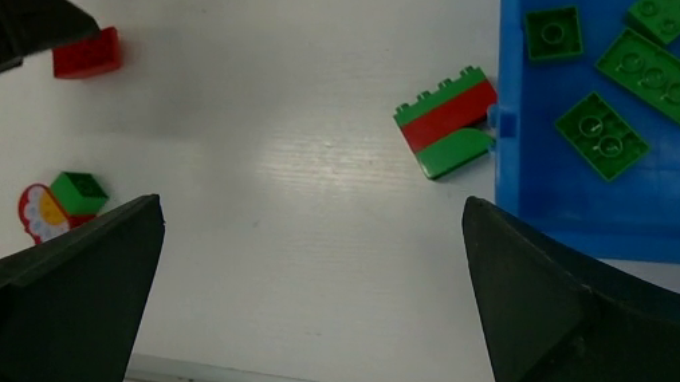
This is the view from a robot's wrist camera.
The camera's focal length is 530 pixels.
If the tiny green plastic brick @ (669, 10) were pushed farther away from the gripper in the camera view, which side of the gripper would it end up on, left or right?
right
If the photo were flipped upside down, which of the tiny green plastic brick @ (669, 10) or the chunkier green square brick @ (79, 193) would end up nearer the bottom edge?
the tiny green plastic brick
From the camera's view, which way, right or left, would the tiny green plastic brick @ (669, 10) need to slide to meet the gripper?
left
